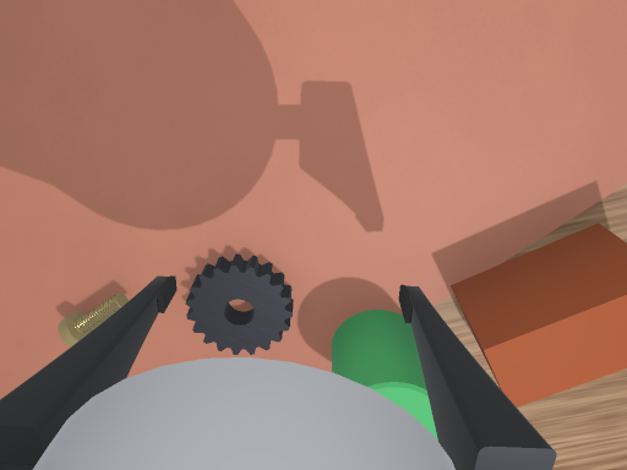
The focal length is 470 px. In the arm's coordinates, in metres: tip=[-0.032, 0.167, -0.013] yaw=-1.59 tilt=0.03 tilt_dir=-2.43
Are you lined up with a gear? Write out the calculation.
Gear: at (234, 321)
Where the gripper would land: (291, 248)
Error right in the image: about -0.024 m
Error up in the image: about -0.032 m
Image right, in the arm's axes = (cos(yaw), sin(yaw)) = (cos(-1.59), sin(-1.59)) = (-0.019, -1.000)
Image up, in the arm's axes = (-sin(yaw), cos(yaw)) = (1.000, -0.019)
Move = error right * image right + error up * image up = -0.024 * (-0.019, -1.000) + (-0.032) * (1.000, -0.019) = (-0.032, 0.025) m
New position = tip + move = (-0.032, 0.167) + (-0.032, 0.025) = (-0.064, 0.192) m
Length of the move = sqrt((-0.032)^2 + 0.025^2) = 0.041 m
Lined up (within 0.02 m)? 0.041 >= 0.02, so no
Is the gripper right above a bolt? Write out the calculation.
Bolt: at (90, 321)
Where the gripper would land: (291, 248)
Error right in the image: about -0.087 m
Error up in the image: about -0.034 m
Image right, in the arm's axes = (cos(yaw), sin(yaw)) = (cos(-1.59), sin(-1.59)) = (-0.019, -1.000)
Image up, in the arm's axes = (-sin(yaw), cos(yaw)) = (1.000, -0.019)
Move = error right * image right + error up * image up = -0.087 * (-0.019, -1.000) + (-0.034) * (1.000, -0.019) = (-0.032, 0.088) m
New position = tip + move = (-0.032, 0.167) + (-0.032, 0.088) = (-0.064, 0.255) m
Length of the move = sqrt((-0.032)^2 + 0.088^2) = 0.094 m
Lined up (within 0.02 m)? 0.094 >= 0.02, so no
